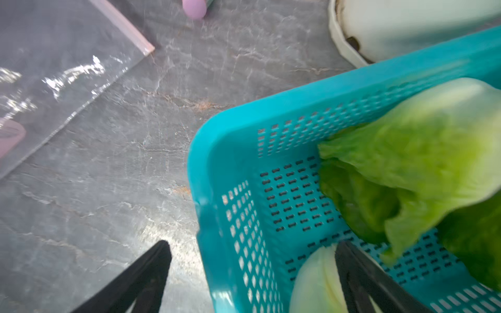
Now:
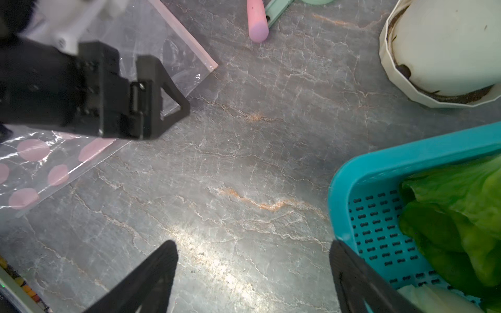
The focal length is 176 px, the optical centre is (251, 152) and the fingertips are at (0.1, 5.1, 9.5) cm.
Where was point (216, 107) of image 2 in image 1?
[158, 98]
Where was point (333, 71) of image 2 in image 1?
[283, 48]
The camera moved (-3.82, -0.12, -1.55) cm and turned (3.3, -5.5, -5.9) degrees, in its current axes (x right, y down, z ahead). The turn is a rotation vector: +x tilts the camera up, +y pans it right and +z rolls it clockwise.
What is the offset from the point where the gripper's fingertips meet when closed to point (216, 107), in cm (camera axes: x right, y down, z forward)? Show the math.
Same point in image 1: (158, 98)
Lens distortion: small
Without the rotation = (158, 98) rotated by (-3.3, 5.5, 5.9) degrees = (185, 103)
Shift in x = 185 - 216 = -31 px
Pixels from centre = 185 - 251 = -66 px
Depth = (focal length * move right - pixels from centre * move ahead) / shift = (176 * (-3.82) - (-66) * (-1.55)) / (-31) = (-672.32 - 102.3) / (-31) = -774.62 / (-31) = 25.0 cm
Right of the camera: about -5.0 cm
Down from the camera: about -6.0 cm
Offset = (right, down, depth) - fingertips = (-5.0, -6.0, 25.0) - (0.1, 5.1, 9.5) = (-5.1, -11.1, 15.5) cm
If I closed now, would that point be between the fingertips? no
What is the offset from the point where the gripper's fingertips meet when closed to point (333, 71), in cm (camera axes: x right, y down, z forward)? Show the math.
Same point in image 1: (283, 48)
Lens distortion: small
Without the rotation = (283, 48) rotated by (-3.3, 5.5, 5.9) degrees = (310, 63)
Shift in x = 310 - 333 = -23 px
Pixels from centre = 310 - 251 = 59 px
Depth = (focal length * move right - pixels from centre * move ahead) / shift = (176 * (-3.82) - 59 * (-1.55)) / (-23) = (-672.32 - (-91.45)) / (-23) = -580.87 / (-23) = 25.3 cm
Right of the camera: about 11.7 cm
Down from the camera: about -10.9 cm
Offset = (right, down, depth) - fingertips = (11.7, -10.9, 25.3) - (0.1, 5.1, 9.5) = (11.6, -16.0, 15.8) cm
If I closed now, would that point be between the fingertips? no
